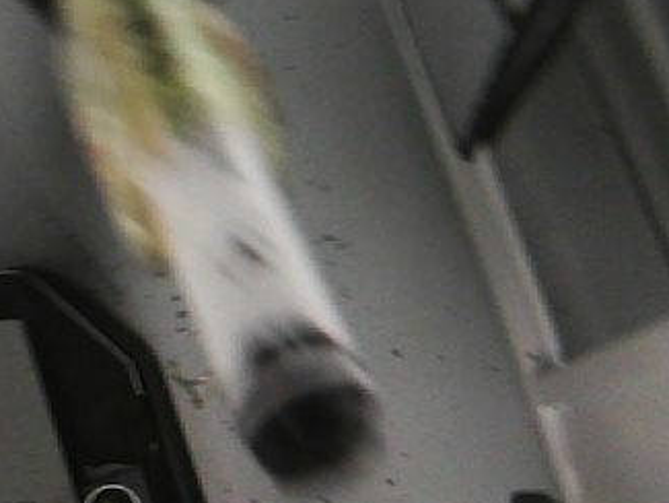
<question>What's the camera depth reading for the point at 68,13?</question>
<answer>14.0 cm.</answer>
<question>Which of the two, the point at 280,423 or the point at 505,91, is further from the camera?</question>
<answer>The point at 505,91.</answer>
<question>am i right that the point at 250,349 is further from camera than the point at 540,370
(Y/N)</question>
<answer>N.</answer>
